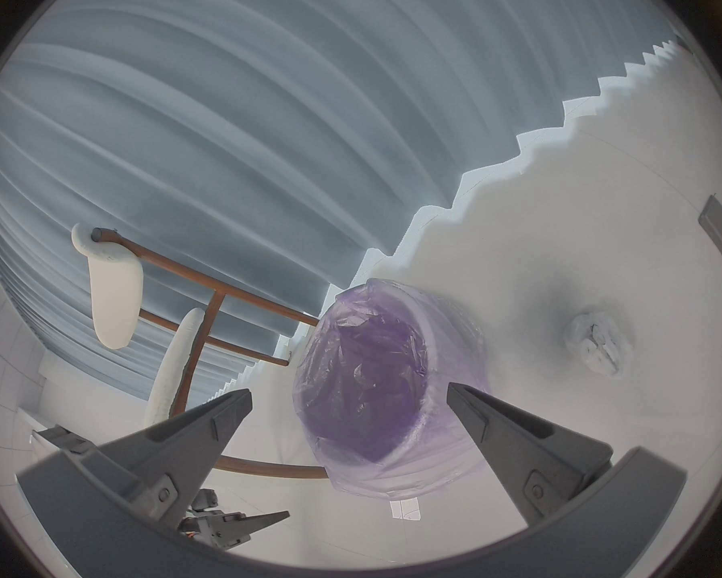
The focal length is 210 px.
Input: Would you say the spot at 292,279 is behind the spot at 423,202, depth-wise, from the camera's view?
Output: Yep.
Input: How far does the camera sit from the spot at 533,304?
Output: 304 mm.
Input: What depth would a depth sensor at the camera report for the spot at 233,255?
Output: 561 mm.
Input: If I'm looking through this camera, how far away is the spot at 523,165?
Output: 398 mm.
